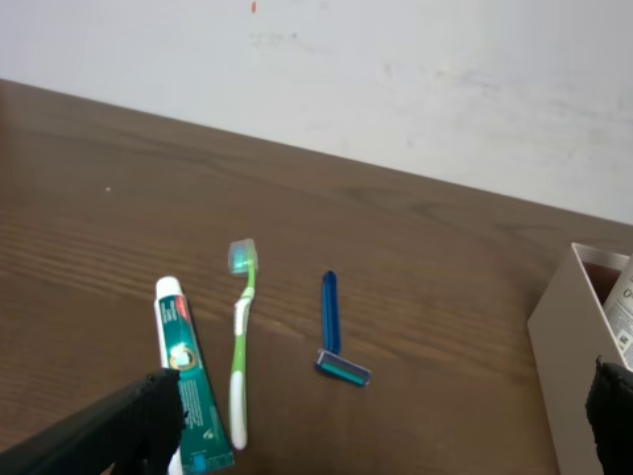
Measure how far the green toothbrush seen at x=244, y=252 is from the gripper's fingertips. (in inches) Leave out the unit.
11.7
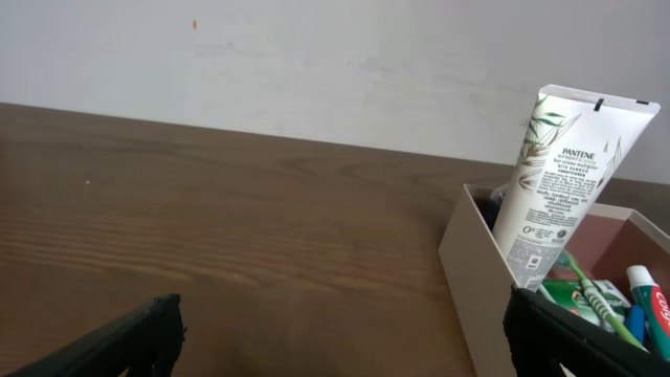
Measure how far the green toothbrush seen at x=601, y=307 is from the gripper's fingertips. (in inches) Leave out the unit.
12.7
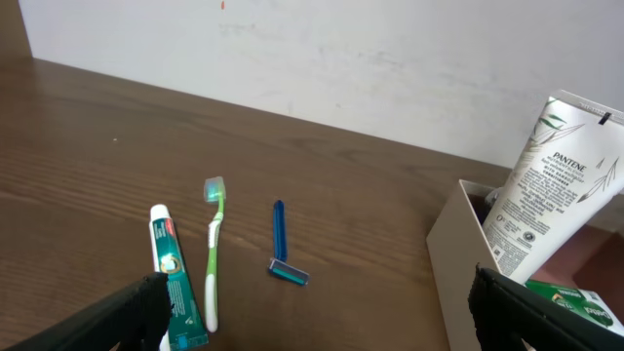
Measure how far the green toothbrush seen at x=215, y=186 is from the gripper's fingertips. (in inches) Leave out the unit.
11.7
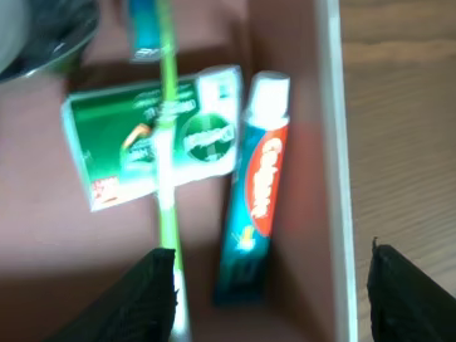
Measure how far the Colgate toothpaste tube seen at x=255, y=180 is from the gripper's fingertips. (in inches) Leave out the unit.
4.7
